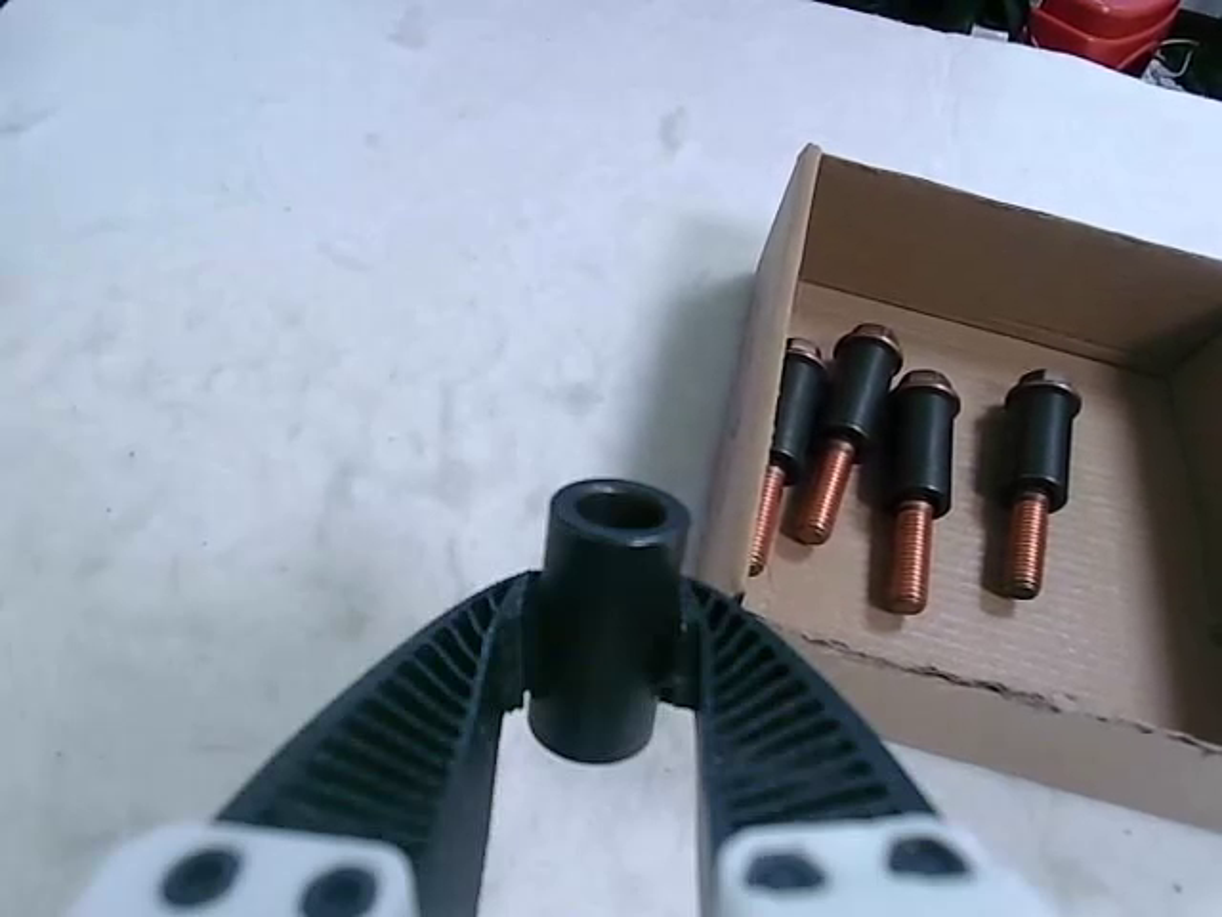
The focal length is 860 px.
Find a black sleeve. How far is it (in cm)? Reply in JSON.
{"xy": [611, 602], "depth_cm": 11.8}
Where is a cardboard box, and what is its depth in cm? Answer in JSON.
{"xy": [993, 723], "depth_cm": 18.3}
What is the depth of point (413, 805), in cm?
8.6
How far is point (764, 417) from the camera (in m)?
0.194
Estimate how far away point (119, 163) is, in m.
0.278
